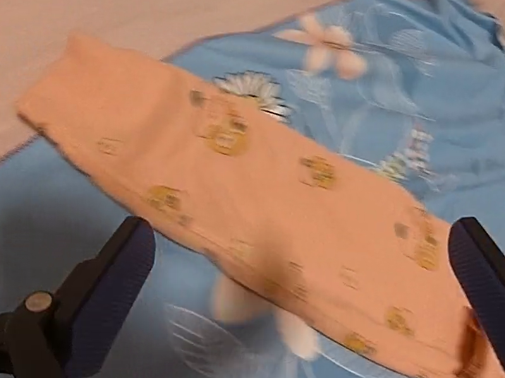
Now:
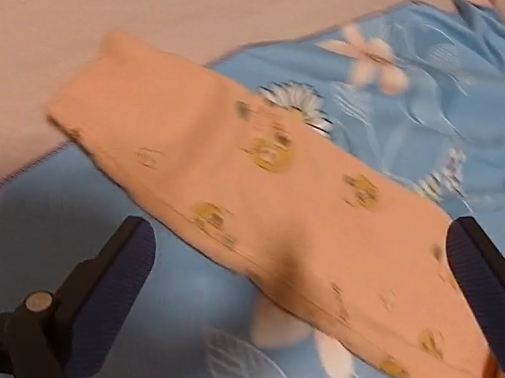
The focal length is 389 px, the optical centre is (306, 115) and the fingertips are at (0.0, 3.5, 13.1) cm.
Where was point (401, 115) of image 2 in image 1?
[360, 99]
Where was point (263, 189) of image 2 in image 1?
[219, 172]
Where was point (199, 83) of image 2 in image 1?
[156, 76]
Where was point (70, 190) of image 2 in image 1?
[39, 180]
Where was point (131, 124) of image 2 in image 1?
[92, 117]
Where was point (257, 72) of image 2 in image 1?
[213, 63]
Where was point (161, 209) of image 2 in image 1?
[122, 194]
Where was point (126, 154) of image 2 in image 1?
[89, 144]
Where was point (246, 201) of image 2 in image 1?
[203, 184]
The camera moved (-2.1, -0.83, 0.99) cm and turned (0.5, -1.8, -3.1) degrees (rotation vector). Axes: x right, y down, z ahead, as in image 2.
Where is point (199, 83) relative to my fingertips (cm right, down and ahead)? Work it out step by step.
Match in image 1: (156, 76)
Lens distortion: too large to triangulate
Depth by eye ≈ 21.0 cm
Right of the camera = (x - centre x) · depth / focal length = (199 - 306) · 21.0 / 389 = -5.8 cm
Down from the camera = (y - centre y) · depth / focal length = (83 - 115) · 21.0 / 389 = -1.7 cm
Offset = (right, down, depth) - fingertips = (-5.8, -1.7, 21.0) - (0.0, 3.5, 13.1) = (-5.8, -5.2, 7.9) cm
Between the fingers? no
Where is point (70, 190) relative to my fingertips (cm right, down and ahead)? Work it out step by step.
Match in image 1: (39, 180)
Lens distortion: too large to triangulate
Depth by eye ≈ 15.2 cm
Right of the camera ≈ -10.8 cm
Down from the camera ≈ 3.5 cm
Offset = (right, down, depth) - fingertips = (-10.8, 3.5, 15.2) - (0.0, 3.5, 13.1) = (-10.8, 0.0, 2.1) cm
Between the fingers? no
